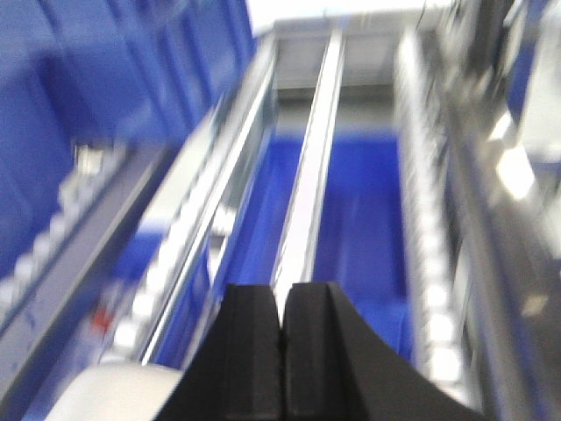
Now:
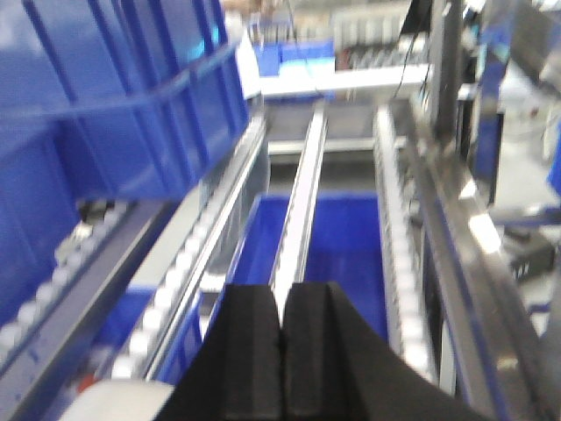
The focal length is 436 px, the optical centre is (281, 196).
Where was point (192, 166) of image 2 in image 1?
[193, 104]
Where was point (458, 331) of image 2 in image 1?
[492, 299]
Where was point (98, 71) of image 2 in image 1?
out of view
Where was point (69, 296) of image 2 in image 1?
[66, 252]
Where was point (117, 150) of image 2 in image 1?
[109, 87]
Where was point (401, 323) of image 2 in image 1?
[427, 287]
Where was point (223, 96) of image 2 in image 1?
[228, 22]
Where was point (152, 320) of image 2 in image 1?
[156, 280]
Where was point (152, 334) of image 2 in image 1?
[156, 295]
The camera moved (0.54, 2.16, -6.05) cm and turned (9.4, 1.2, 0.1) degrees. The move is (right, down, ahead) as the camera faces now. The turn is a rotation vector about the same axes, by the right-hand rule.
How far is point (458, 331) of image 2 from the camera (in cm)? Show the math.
Match in image 1: (492, 299)
Lens distortion: small
Without the rotation = (492, 299) rotated by (-9.4, -1.2, -0.1) degrees = (492, 376)
Parallax in y = 376 - 331 = 45 px
Pixels from centre = 376 - 196 = 180 px
Depth = (focal length * move down - pixels from centre * move ahead) / parallax = (436 * 2.16 - 180 * (-6.05)) / 45 = (941.76 - (-1089)) / 45 = 2030.76 / 45 = 45.1 cm
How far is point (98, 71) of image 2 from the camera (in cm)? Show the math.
Match in image 1: out of view, so can't triangulate
Estimated depth ≈ 60.1 cm
